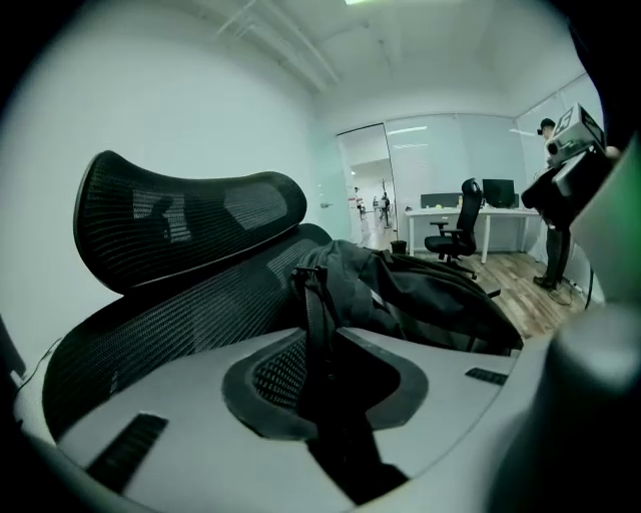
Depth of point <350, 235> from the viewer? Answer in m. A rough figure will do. 3.3
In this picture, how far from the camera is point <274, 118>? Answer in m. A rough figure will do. 1.5
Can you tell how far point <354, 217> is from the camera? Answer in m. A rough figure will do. 3.5
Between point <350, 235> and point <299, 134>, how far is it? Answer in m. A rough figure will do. 2.2
